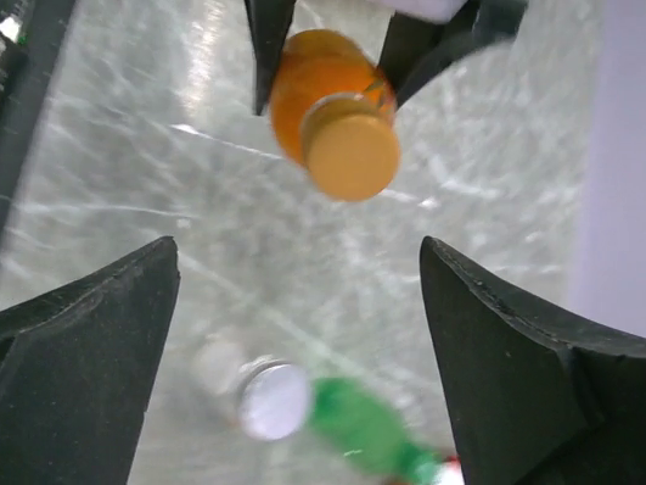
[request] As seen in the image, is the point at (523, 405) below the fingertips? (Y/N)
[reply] Y
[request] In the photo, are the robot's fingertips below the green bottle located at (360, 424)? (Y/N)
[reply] N
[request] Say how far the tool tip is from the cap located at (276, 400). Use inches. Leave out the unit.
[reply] 9.2
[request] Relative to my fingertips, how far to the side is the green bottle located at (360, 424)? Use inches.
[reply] 1.8 right
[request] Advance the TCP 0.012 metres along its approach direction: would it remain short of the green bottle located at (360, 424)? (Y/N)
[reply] Y
